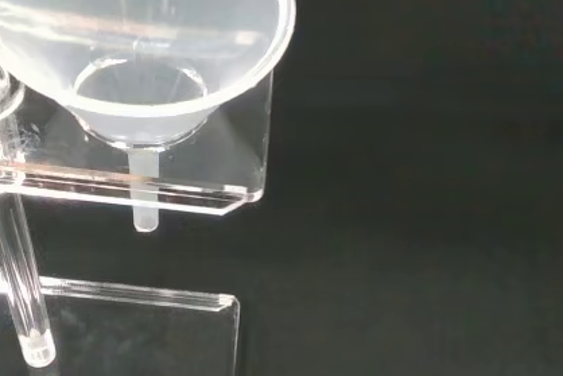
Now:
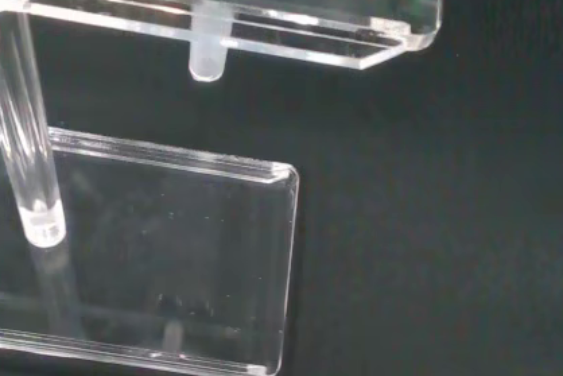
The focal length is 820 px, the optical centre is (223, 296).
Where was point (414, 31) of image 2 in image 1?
[248, 191]
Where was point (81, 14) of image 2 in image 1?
[55, 192]
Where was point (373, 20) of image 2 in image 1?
[226, 186]
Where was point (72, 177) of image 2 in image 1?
[61, 312]
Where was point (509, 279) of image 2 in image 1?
[413, 375]
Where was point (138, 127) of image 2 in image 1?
[113, 272]
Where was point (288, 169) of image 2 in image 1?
[232, 299]
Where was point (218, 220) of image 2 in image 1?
[177, 340]
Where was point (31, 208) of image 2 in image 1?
[28, 335]
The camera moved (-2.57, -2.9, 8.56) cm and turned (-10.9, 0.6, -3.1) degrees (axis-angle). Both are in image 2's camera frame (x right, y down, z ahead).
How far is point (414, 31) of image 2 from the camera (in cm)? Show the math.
In image 1: (248, 191)
Lens distortion: small
Without the rotation = (248, 191) rotated by (10.9, -0.6, 3.1) degrees = (251, 28)
Shift in x = 251 - 414 = -163 px
Pixels from centre = 251 - 223 = 28 px
Depth = (focal length * move right - pixels from centre * move ahead) / shift = (820 * (-2.57) - 28 * 8.56) / (-163) = (-2107.4 - 239.68) / (-163) = -2347.08 / (-163) = 14.4 cm
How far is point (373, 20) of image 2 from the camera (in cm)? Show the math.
In image 1: (226, 186)
Lens distortion: small
Without the rotation = (226, 186) rotated by (10.9, -0.6, 3.1) degrees = (228, 21)
Shift in x = 228 - 373 = -145 px
Pixels from centre = 228 - 223 = 5 px
Depth = (focal length * move right - pixels from centre * move ahead) / shift = (820 * (-2.57) - 5 * 8.56) / (-145) = (-2107.4 - 42.8) / (-145) = -2150.2 / (-145) = 14.8 cm
